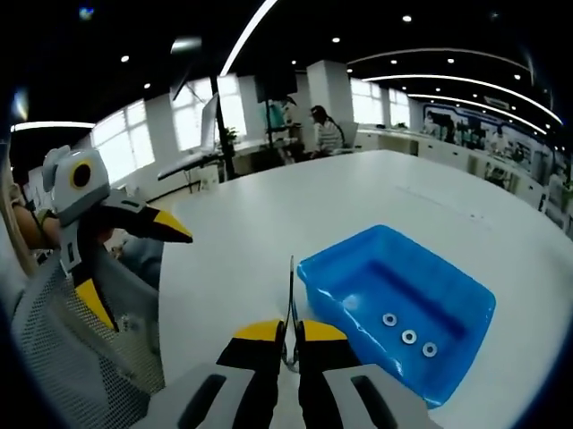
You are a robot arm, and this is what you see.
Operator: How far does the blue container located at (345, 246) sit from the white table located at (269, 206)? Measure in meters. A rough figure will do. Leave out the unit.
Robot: 0.27
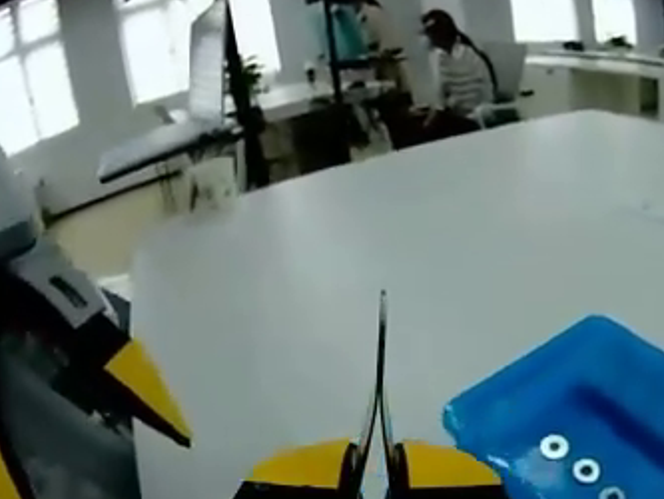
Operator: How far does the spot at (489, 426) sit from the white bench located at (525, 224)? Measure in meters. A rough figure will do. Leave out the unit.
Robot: 0.31
